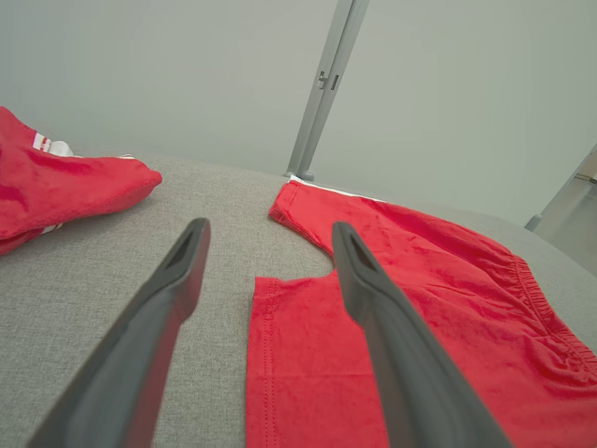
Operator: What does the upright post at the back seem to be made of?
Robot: Metal, probably aluminium.
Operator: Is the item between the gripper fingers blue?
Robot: No, it's red.
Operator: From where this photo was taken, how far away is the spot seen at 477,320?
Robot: roughly 11.2 inches
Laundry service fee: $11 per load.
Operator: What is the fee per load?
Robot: The fee is $11 per load.
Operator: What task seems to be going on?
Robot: The gripper seems to be handling or folding clothing.
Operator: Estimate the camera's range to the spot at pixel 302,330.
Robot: roughly 9.0 inches
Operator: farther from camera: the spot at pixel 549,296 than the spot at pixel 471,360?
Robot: yes
